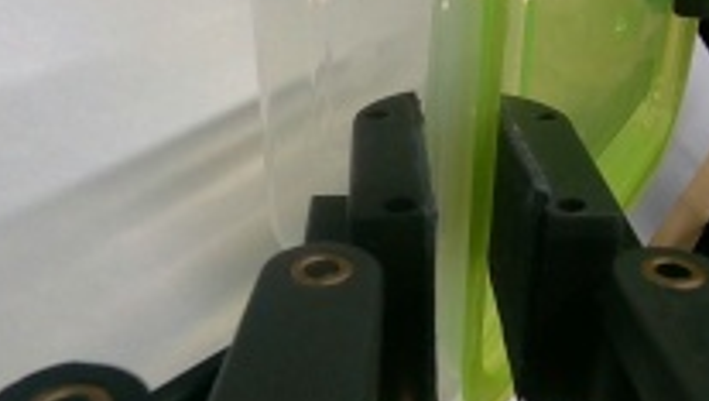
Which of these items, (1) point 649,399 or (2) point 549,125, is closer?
(1) point 649,399

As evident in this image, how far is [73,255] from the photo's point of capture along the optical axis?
0.157 m

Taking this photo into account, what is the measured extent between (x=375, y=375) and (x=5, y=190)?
0.118 m

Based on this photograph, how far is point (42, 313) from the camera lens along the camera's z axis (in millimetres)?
149

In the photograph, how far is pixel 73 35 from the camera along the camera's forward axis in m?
0.178

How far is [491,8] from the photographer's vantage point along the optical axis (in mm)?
99

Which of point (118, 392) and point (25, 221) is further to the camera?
point (25, 221)

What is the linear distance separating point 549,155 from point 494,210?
1.5 centimetres

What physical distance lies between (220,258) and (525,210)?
10.5 cm

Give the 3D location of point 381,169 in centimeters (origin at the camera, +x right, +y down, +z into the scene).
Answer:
(0.4, -0.4, 9.3)

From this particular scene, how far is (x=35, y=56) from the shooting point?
0.170m

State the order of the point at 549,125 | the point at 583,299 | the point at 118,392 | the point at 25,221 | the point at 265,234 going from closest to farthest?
the point at 118,392, the point at 583,299, the point at 549,125, the point at 25,221, the point at 265,234

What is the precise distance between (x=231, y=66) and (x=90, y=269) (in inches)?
2.80

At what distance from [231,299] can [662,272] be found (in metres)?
0.117

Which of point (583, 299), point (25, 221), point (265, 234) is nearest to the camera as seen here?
point (583, 299)

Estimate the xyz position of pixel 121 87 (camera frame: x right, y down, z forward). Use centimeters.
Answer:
(-5.5, -2.7, 18.0)

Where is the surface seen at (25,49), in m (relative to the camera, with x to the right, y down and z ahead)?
(-0.073, -0.034, 0.169)

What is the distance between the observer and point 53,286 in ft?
0.500

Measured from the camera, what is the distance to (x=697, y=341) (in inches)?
2.51

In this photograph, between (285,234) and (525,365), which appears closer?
(525,365)

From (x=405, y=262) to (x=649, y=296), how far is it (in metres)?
0.026

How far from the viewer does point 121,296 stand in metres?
0.160

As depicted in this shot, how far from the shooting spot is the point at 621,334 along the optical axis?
0.072 metres
